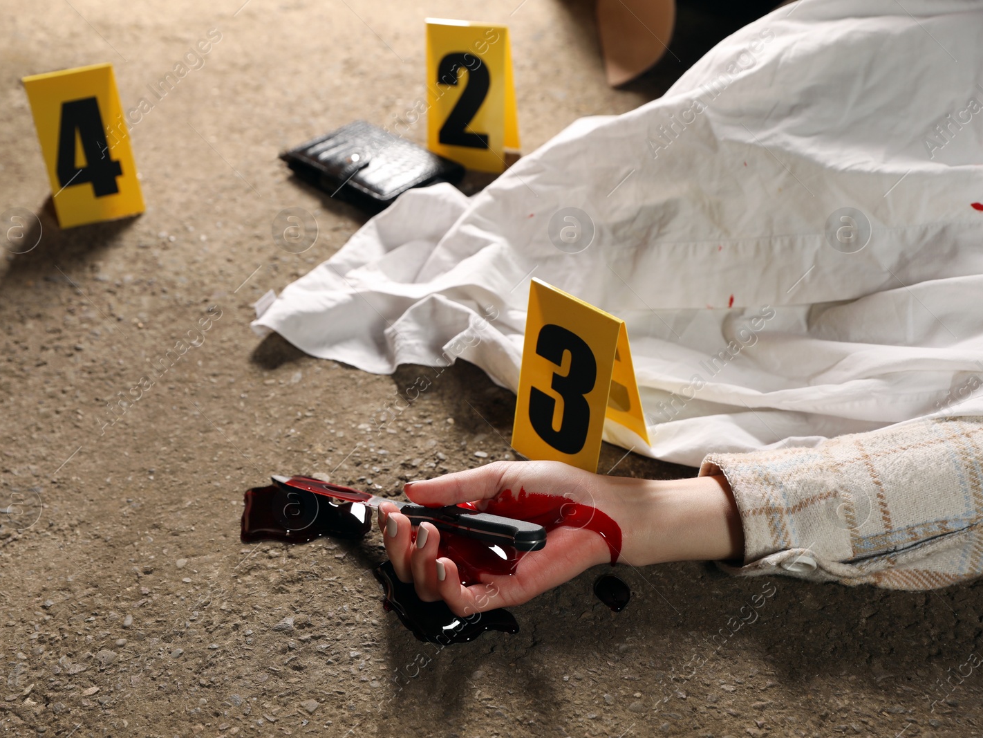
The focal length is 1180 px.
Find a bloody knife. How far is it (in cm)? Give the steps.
Position in the image: (436, 514)
Edges: (272, 477), (544, 541)
Apparent size = sqrt((544 - 272)^2 + (541 - 477)^2) = 279 px
Actual size ≈ 14.6 cm
Depth = focal length * actual size / apparent size = 1180 * 14.6 / 279 = 61.7 cm
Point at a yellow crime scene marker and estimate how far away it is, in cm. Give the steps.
Position in the image: (573, 381)
Edges: (566, 292), (575, 465)
Apparent size = sqrt((575 - 566)^2 + (465 - 292)^2) = 173 px
Actual size ≈ 9.7 cm
Depth = focal length * actual size / apparent size = 1180 * 9.7 / 173 = 66.2 cm
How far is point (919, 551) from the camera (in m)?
0.62
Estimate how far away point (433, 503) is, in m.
0.65
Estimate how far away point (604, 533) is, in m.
0.63
